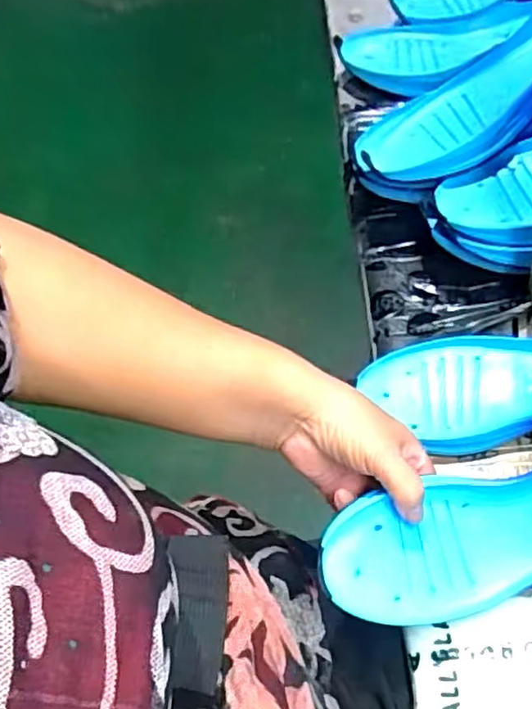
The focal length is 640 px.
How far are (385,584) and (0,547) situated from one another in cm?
26.6

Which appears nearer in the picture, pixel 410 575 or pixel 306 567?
pixel 410 575

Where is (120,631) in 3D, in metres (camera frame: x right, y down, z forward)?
(-0.050, 0.095, 0.215)

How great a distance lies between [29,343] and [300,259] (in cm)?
151.3

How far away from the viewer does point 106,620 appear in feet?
0.701

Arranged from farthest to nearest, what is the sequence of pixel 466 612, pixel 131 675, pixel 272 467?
pixel 272 467
pixel 466 612
pixel 131 675

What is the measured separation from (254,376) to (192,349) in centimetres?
3.9

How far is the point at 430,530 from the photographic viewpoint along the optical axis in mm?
410

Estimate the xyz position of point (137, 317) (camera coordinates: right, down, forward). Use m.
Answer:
(-0.072, -0.016, 0.415)

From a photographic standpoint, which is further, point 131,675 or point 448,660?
point 448,660

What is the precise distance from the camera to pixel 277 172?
198.8 centimetres

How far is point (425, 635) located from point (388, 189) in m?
0.413

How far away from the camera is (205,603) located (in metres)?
0.310

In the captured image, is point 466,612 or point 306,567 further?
point 306,567

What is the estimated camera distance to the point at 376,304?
0.603 m

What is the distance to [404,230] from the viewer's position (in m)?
0.651

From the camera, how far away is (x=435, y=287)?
1.974ft

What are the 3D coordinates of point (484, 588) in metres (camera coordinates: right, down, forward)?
(0.151, 0.159, 0.404)

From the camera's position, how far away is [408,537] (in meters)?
0.405

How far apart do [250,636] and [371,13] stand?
0.769m

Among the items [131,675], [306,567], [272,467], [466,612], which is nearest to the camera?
[131,675]

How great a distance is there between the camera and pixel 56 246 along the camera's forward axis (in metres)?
0.423

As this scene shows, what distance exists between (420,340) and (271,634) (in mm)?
314
